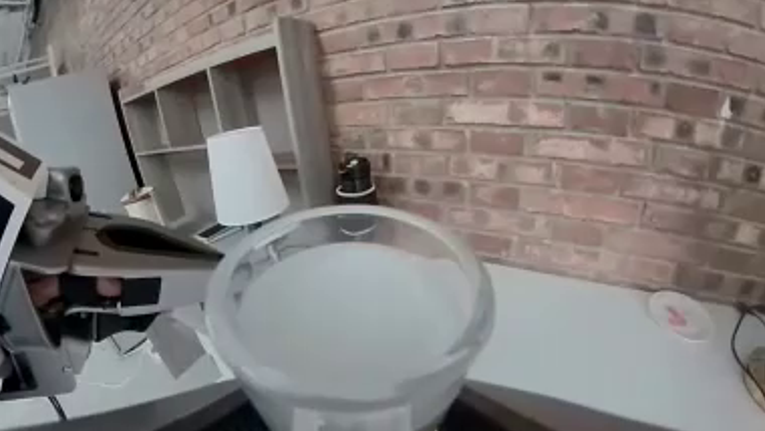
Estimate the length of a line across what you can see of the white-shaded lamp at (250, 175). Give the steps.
True size ≈ 13.0 cm
Opposite edges: (211, 183), (277, 170)
Apparent size = √((277 − 211)² + (183 − 170)²) = 67 px
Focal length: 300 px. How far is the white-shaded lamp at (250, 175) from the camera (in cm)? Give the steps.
Depth = focal length × true size ÷ apparent size = 300 × 13.0 ÷ 67 = 58.2 cm
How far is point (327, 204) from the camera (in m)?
0.77
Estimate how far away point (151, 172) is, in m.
1.10
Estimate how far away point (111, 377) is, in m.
1.25
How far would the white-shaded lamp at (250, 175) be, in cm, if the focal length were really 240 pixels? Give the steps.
Depth = focal length × true size ÷ apparent size = 240 × 13.0 ÷ 67 = 46.6 cm
